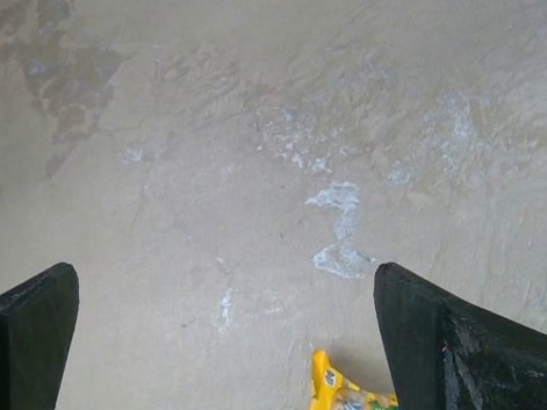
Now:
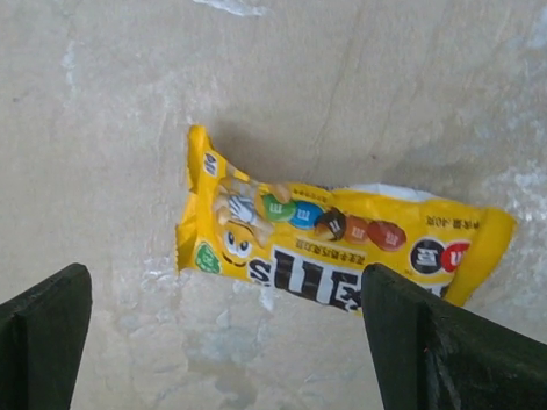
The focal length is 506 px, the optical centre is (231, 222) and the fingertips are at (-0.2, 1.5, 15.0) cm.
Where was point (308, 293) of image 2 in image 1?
out of view
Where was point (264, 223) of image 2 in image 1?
out of view
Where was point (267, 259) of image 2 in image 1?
out of view
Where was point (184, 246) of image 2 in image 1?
out of view
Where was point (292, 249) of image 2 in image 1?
out of view
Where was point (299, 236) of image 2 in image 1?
out of view
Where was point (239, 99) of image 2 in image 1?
[347, 332]
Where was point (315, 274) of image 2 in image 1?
out of view
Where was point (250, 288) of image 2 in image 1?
out of view
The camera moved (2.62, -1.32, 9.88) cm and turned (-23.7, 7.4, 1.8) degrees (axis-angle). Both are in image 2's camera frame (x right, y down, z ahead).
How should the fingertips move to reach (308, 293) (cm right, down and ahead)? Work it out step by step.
Same point in image 1: out of view, so can't triangulate
Depth by eye ~ 19.5 cm
Right of the camera = (x - centre x) * depth / focal length = (308 - 231) * 19.5 / 506 = 3.0 cm
Down from the camera = (y - centre y) * depth / focal length = (293 - 222) * 19.5 / 506 = 2.7 cm
Offset = (right, down, depth) - fingertips = (3.0, 2.7, 19.5) - (-0.2, 1.5, 15.0) = (3.2, 1.2, 4.5) cm
Is that point where the fingertips would close? no
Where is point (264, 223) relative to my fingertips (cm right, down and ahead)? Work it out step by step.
Same point in image 1: out of view, so can't triangulate
Depth by eye ~ 18.8 cm
Right of the camera = (x - centre x) * depth / focal length = (264 - 231) * 18.8 / 506 = 1.2 cm
Down from the camera = (y - centre y) * depth / focal length = (223 - 222) * 18.8 / 506 = 0.0 cm
Offset = (right, down, depth) - fingertips = (1.2, 0.0, 18.8) - (-0.2, 1.5, 15.0) = (1.4, -1.5, 3.8) cm
Is that point where the fingertips would close? no
